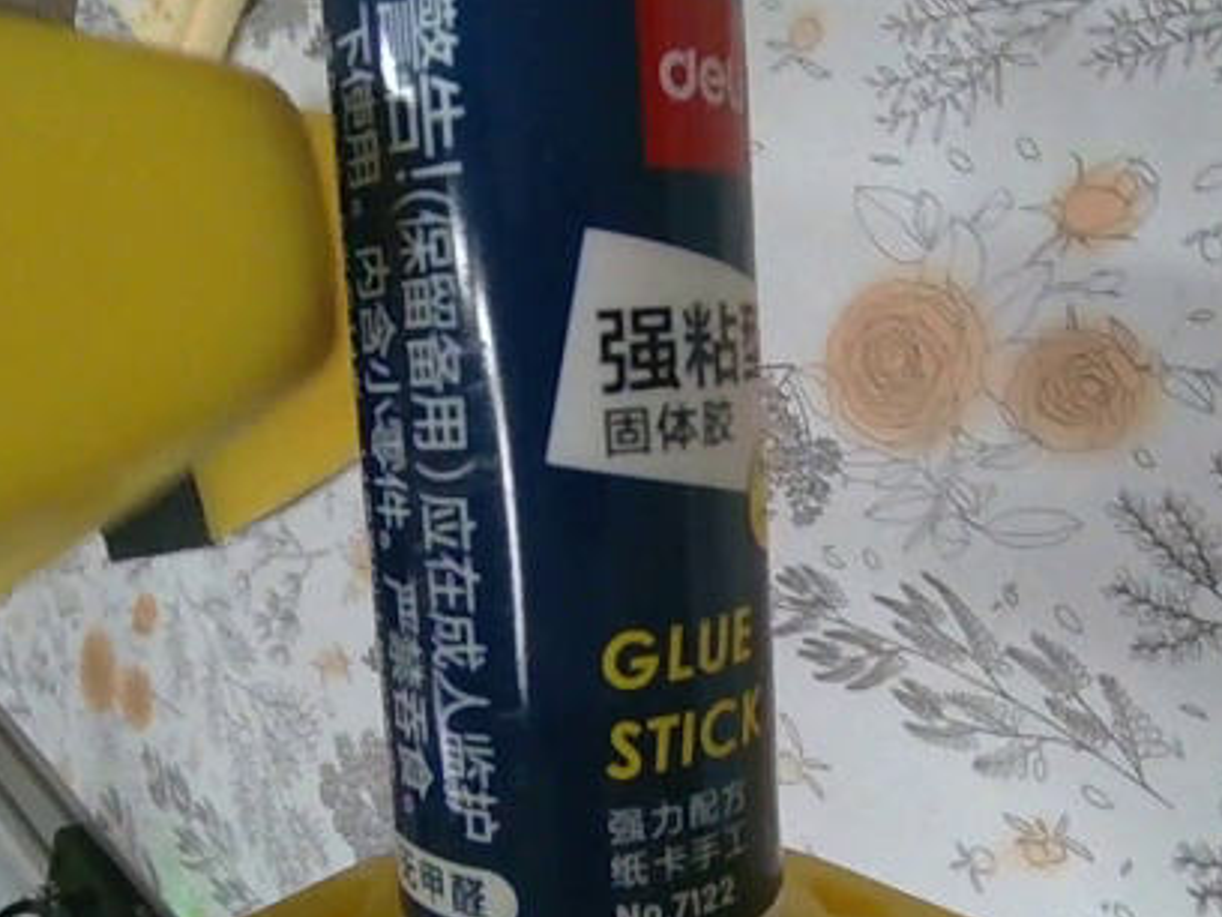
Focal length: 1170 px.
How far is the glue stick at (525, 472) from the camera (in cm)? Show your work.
Physical size ~ 2.3 cm
Edge pixels: (362, 480), (763, 461)
Apparent size = sqrt((763 - 362)**2 + (480 - 461)**2) = 401 px
Distance = focal length * physical size / apparent size = 1170 * 2.3 / 401 = 6.7 cm
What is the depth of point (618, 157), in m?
0.060
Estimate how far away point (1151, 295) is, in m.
0.237
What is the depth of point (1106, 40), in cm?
24.3
